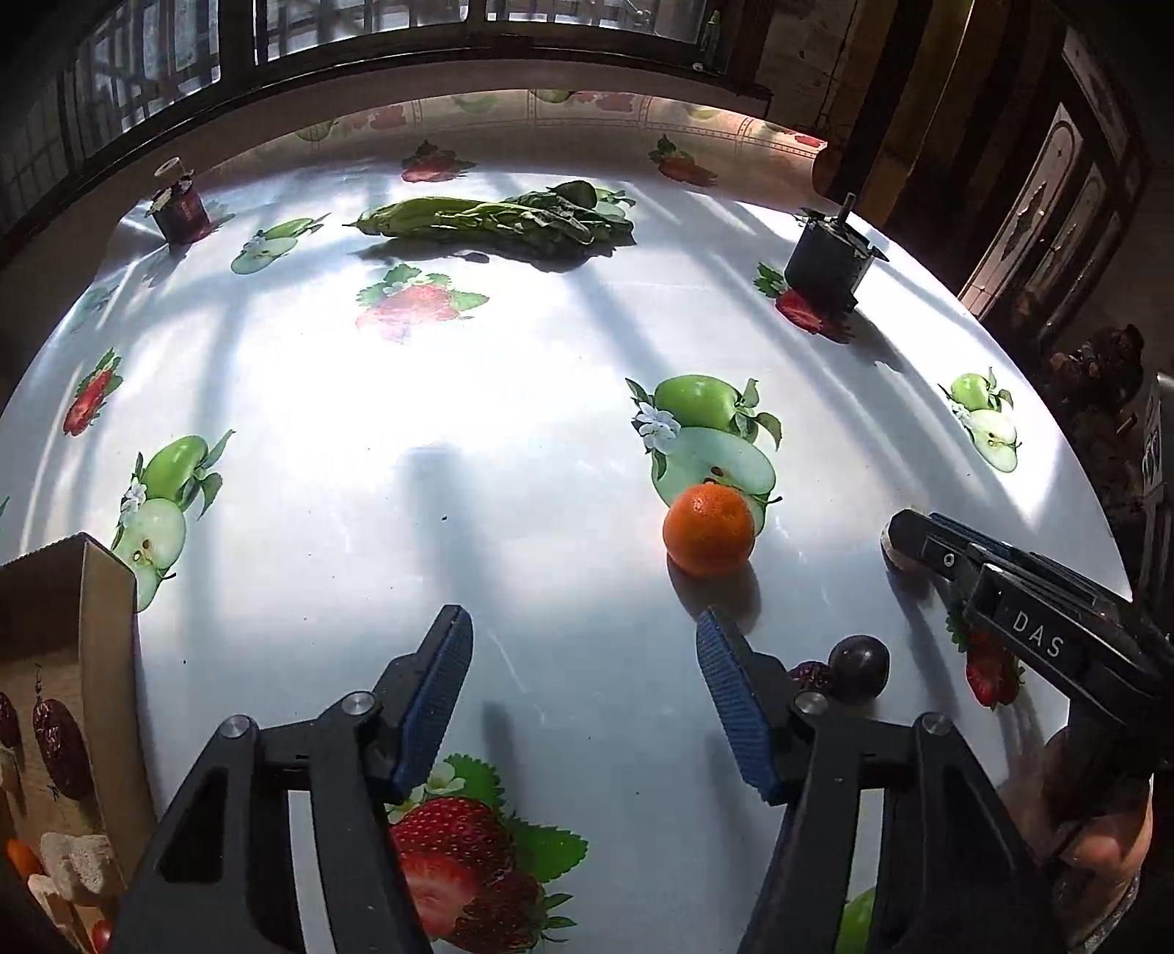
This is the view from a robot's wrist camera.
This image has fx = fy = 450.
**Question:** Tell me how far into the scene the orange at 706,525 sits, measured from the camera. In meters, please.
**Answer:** 0.144 m from the camera.

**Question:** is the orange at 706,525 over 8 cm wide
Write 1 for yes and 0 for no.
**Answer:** 0

